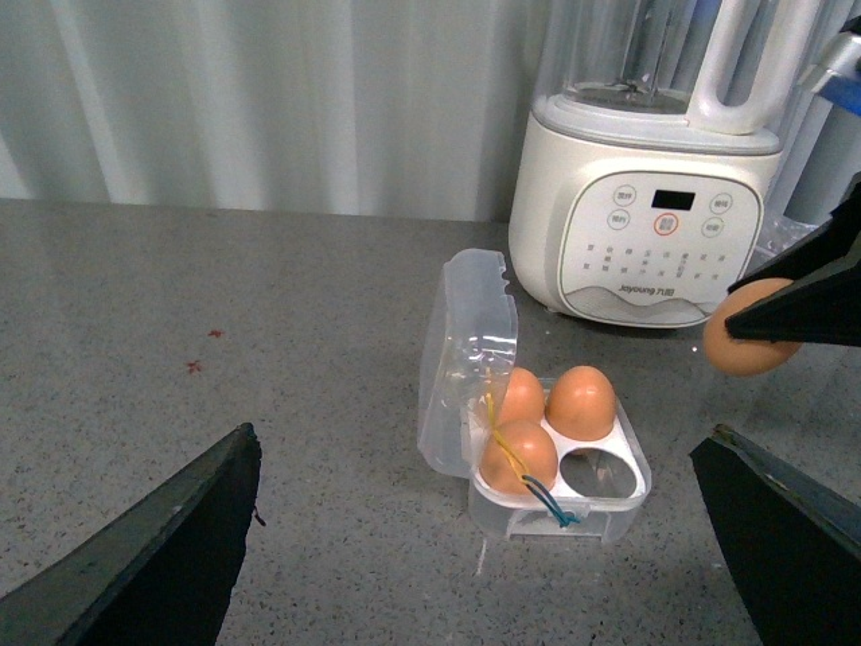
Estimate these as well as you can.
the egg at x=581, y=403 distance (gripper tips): 22.4 centimetres
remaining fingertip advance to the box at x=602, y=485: 13.5 centimetres
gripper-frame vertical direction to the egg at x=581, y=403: down
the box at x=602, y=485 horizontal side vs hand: right
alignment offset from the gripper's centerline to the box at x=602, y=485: right: 8.6 centimetres, then down: 15.1 centimetres
